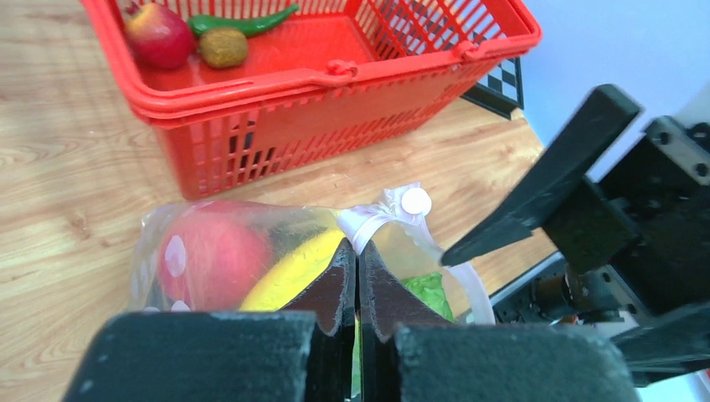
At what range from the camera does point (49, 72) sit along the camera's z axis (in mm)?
425

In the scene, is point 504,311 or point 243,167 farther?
point 504,311

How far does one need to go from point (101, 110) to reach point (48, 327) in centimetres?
24.8

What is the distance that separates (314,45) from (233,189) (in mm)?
292

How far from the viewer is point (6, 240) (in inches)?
13.76

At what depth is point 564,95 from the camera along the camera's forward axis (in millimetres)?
741

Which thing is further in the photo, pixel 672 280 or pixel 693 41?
pixel 693 41

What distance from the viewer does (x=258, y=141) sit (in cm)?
34.8

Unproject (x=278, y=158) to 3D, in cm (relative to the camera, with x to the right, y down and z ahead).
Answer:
(-9.8, -5.4, 42.7)

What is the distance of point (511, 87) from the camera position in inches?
28.19

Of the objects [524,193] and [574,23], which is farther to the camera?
[574,23]

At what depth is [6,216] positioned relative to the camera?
357 mm

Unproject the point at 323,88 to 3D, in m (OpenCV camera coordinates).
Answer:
(-0.029, -0.090, 0.279)

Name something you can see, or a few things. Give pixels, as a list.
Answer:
- red apple (209, 255)
- zip-top bag (154, 252)

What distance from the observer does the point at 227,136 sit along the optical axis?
12.12 inches

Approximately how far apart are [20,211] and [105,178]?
79 mm

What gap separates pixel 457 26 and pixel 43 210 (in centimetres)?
54.1

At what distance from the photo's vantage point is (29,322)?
33.3 centimetres
